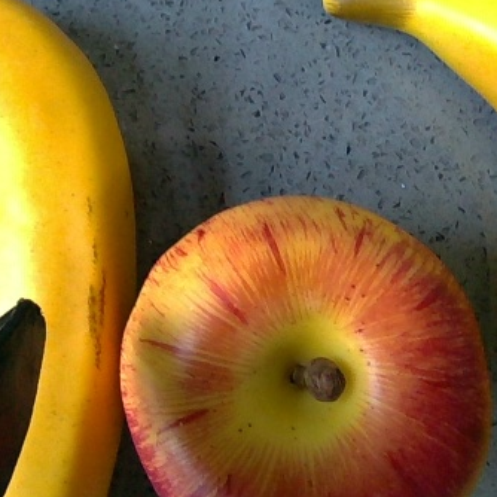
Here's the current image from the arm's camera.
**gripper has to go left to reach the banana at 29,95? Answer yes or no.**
yes

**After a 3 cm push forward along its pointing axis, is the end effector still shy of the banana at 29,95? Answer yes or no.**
yes

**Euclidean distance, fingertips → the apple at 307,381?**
about 1.3 cm

